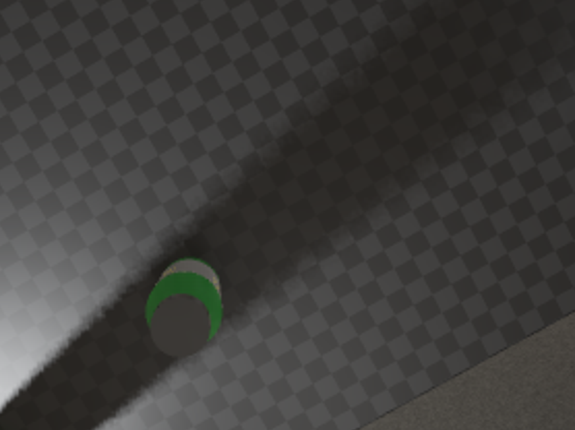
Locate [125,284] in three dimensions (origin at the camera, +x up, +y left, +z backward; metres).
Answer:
(-0.049, 0.114, -0.404)

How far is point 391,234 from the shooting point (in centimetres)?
42.7

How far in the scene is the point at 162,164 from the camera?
40.5cm

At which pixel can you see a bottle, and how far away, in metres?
(185,313), 0.286 metres

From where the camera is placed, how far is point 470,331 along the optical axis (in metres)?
0.437

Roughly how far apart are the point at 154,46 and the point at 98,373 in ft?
0.759

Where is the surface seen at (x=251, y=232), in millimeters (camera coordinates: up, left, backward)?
(-13, 26, -414)

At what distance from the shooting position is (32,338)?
0.397 metres

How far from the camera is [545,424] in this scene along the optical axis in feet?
3.090

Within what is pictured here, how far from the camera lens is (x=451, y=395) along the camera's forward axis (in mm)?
1152

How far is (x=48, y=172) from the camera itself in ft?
1.295

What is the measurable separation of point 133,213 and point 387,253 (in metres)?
0.181

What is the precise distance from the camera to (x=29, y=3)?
1.278 feet
